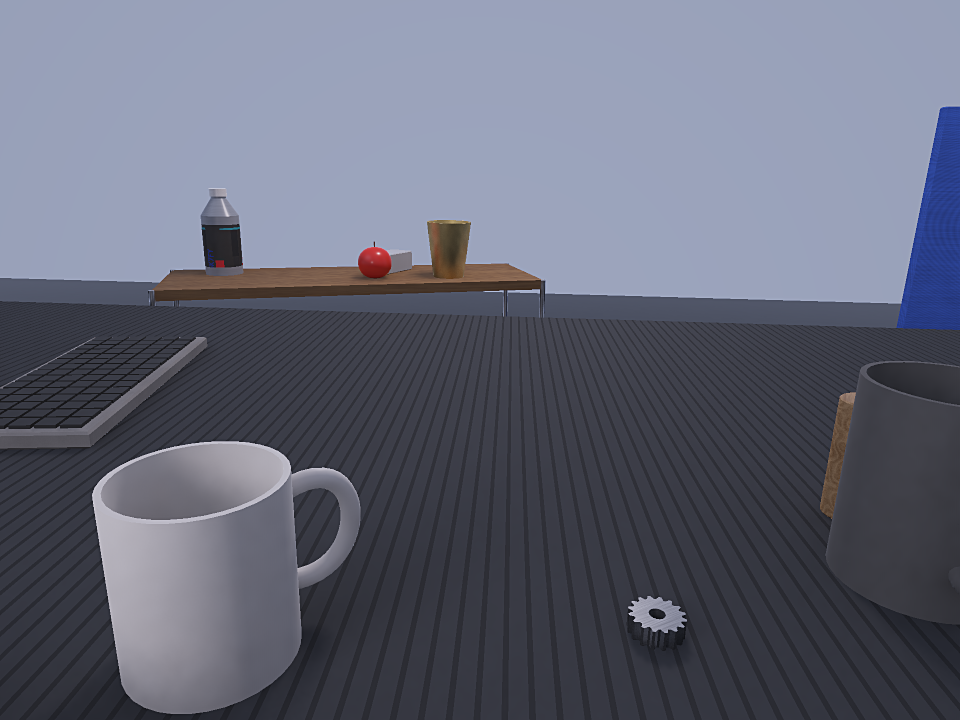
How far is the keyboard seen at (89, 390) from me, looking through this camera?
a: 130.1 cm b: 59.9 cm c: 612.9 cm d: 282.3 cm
b
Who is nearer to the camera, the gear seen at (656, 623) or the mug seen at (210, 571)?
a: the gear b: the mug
b
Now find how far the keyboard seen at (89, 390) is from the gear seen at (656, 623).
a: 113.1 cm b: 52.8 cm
b
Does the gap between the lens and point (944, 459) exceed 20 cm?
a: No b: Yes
b
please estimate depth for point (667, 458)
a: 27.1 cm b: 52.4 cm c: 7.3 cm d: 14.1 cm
b
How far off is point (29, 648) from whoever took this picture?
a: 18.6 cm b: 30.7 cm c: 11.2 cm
b
